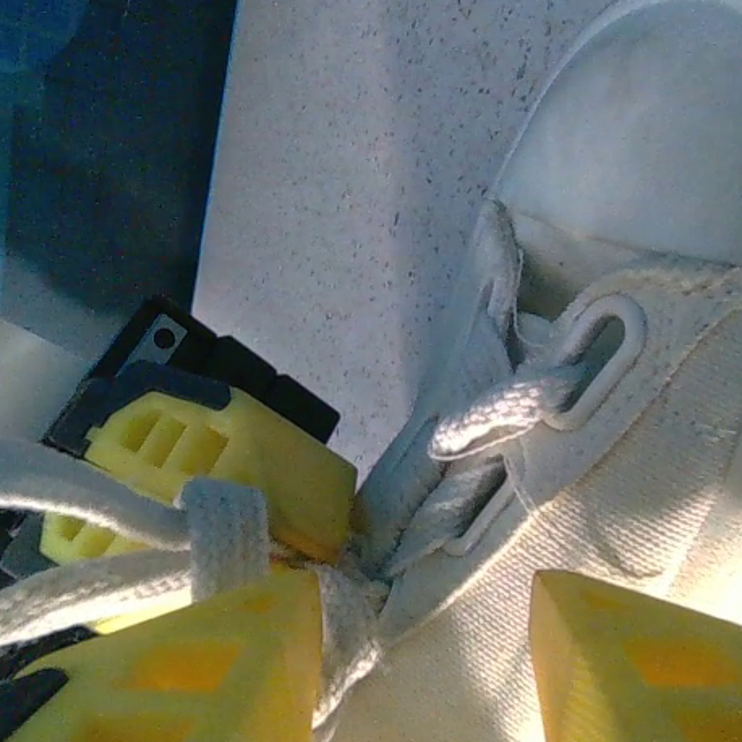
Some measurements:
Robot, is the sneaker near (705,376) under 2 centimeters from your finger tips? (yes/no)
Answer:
no
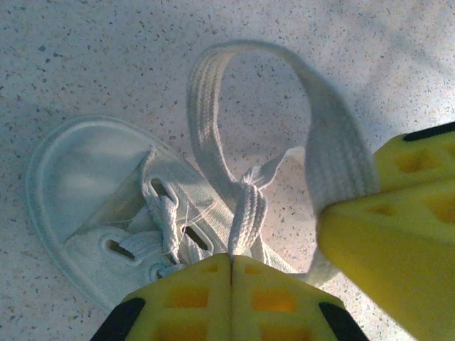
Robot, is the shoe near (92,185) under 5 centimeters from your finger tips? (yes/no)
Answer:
no
